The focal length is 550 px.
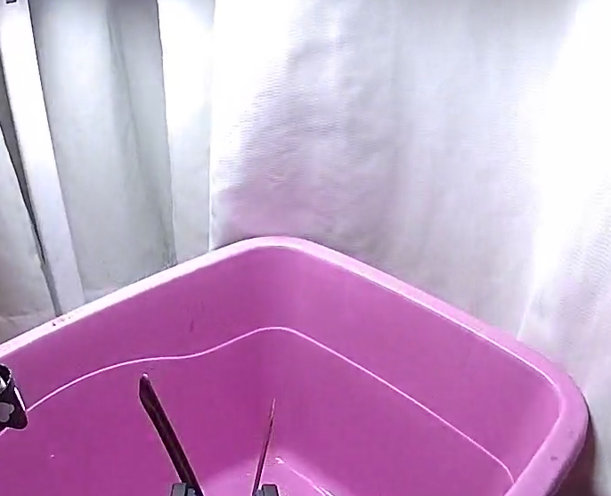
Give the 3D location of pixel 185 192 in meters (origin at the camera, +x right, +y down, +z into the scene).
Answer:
(-0.108, -0.053, 0.496)

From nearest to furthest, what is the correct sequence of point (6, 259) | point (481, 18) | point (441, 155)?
point (481, 18) → point (441, 155) → point (6, 259)

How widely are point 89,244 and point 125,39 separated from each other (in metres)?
0.210

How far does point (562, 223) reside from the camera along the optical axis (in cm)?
25.4

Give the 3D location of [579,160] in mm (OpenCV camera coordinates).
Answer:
(129, -47, 235)

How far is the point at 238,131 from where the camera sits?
1.105ft

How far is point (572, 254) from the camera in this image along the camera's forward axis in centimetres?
24.4

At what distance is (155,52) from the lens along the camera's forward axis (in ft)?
1.699

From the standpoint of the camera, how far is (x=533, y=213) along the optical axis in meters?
0.305

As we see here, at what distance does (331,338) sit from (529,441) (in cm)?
15.2

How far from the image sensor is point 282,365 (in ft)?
1.302

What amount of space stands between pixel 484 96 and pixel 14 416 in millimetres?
287

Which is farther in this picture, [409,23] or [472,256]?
[472,256]

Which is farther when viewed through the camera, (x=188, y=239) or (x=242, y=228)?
(x=188, y=239)

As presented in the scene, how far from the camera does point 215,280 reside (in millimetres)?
355

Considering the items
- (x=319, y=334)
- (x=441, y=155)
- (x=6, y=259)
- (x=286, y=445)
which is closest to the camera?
(x=441, y=155)

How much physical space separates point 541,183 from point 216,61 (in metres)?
0.211

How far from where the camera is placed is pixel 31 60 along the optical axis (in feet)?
1.318

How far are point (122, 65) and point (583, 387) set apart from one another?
0.470 m

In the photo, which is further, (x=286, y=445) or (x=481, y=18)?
(x=286, y=445)

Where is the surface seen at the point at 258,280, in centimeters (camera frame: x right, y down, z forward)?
(-3.2, 2.2, 37.5)

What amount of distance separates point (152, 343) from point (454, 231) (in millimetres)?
206

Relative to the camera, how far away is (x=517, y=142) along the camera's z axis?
29.9 centimetres
